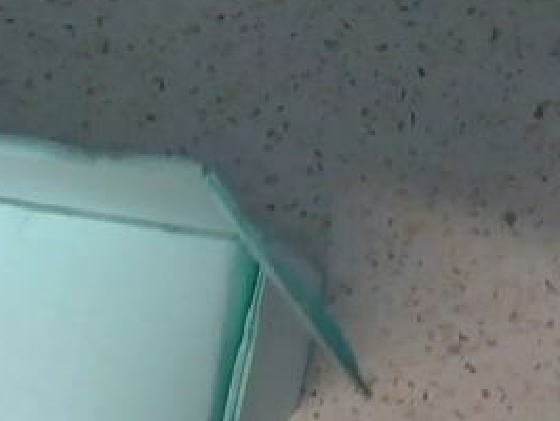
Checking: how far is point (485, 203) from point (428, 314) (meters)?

0.034 metres.

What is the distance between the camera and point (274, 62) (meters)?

0.244 metres.

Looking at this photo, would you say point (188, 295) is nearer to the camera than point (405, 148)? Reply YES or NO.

YES.

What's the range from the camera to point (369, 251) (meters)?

0.230 metres.

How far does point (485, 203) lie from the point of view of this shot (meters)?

0.226 metres.

